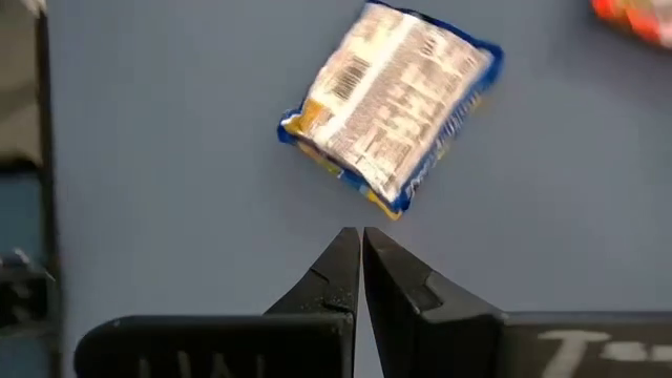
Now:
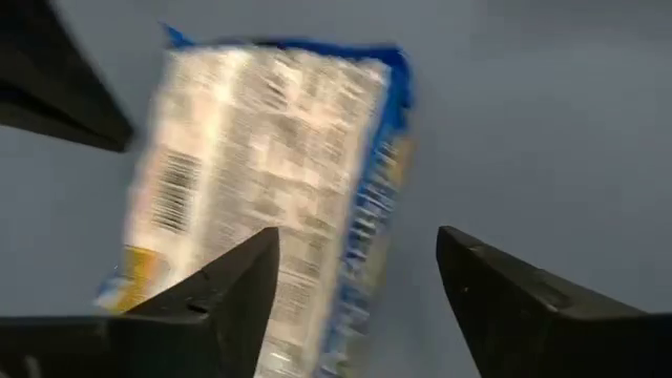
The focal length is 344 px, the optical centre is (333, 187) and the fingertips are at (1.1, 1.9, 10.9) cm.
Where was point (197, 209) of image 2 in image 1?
[361, 90]
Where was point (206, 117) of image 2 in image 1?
[383, 44]
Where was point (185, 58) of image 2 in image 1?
[381, 10]
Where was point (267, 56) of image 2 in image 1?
[429, 27]
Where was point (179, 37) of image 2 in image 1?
out of view
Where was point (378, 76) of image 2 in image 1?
[486, 58]
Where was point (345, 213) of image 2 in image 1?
[445, 118]
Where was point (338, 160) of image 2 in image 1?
[450, 91]
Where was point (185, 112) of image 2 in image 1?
[370, 37]
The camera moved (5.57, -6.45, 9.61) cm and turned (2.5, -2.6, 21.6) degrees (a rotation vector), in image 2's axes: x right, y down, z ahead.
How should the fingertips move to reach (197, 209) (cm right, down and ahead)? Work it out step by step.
Same point in image 1: (361, 90)
Lens distortion: small
Without the rotation = (361, 90) rotated by (-2.5, 2.6, -21.6) degrees = (341, 99)
Disparity in x = 341 − 197 = 144 px
Pixels from centre = 341 − 333 = 8 px
Depth = (focal length × move right − pixels from centre × move ahead) / disparity = (344 × 5.57 − 8 × 9.61) / 144 = (1916.08 − 76.88) / 144 = 1839.2 / 144 = 12.8 cm
Right of the camera = (x − centre x) × depth / focal length = (197 − 333) × 12.8 / 344 = -5.1 cm
Down from the camera = (y − centre y) × depth / focal length = (209 − 187) × 12.8 / 344 = 0.8 cm
From the fingertips = (right, down, depth) − fingertips = (-5.1, 0.8, 12.8) − (1.1, 1.9, 10.9) = (-6.2, -1.1, 1.9) cm
Would the fingertips close on that exact spot? no
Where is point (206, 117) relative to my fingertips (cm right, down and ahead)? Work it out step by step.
Same point in image 1: (383, 44)
Lens distortion: small
Without the rotation = (383, 44) rotated by (-2.5, 2.6, -21.6) degrees = (345, 49)
Disparity in x = 345 − 206 = 139 px
Pixels from centre = 345 − 333 = 12 px
Depth = (focal length × move right − pixels from centre × move ahead) / disparity = (344 × 5.57 − 12 × 9.61) / 139 = (1916.08 − 115.32) / 139 = 1800.76 / 139 = 13.0 cm
Right of the camera = (x − centre x) × depth / focal length = (206 − 333) × 13.0 / 344 = -4.8 cm
Down from the camera = (y − centre y) × depth / focal length = (117 − 187) × 13.0 / 344 = -2.6 cm
From the fingertips = (right, down, depth) − fingertips = (-4.8, -2.6, 13.0) − (1.1, 1.9, 10.9) = (-5.9, -4.5, 2.1) cm
Would the fingertips close on that exact spot? no
